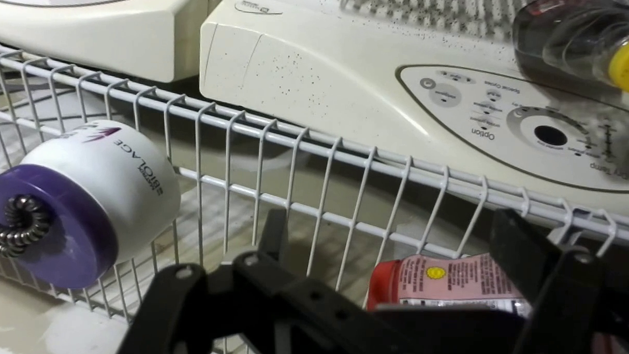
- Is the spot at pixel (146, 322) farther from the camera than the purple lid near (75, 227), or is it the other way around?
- The purple lid near (75, 227)
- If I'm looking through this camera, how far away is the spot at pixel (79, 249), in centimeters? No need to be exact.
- 25 centimeters
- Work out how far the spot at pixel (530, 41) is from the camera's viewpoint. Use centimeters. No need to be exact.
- 41 centimeters
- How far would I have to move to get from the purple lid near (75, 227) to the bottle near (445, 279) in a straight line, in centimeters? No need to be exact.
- 23 centimeters
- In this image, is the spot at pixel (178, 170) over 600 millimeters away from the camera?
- Nope
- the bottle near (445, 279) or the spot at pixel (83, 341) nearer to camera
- The bottle near (445, 279)
